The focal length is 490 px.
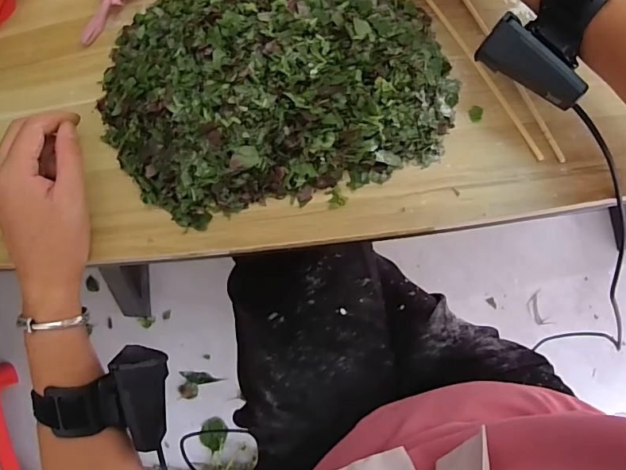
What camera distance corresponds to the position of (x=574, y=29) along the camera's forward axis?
254mm

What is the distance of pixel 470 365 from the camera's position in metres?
0.46

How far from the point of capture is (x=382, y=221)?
0.33m

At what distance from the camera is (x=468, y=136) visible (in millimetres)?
334

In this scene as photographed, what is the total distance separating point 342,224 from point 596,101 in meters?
0.22

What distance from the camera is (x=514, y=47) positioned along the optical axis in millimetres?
278

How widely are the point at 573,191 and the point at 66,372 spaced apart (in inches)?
14.83

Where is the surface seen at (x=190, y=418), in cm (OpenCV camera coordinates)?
(-26.6, 40.0, 98.9)

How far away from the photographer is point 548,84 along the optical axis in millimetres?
281

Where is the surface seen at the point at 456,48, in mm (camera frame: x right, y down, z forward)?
(110, -142, 346)

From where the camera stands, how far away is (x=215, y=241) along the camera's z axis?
1.082ft

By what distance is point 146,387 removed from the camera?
312 millimetres

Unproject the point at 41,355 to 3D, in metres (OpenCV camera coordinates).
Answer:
(-0.180, 0.085, 0.283)

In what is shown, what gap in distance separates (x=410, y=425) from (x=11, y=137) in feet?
1.21

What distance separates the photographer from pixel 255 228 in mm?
329
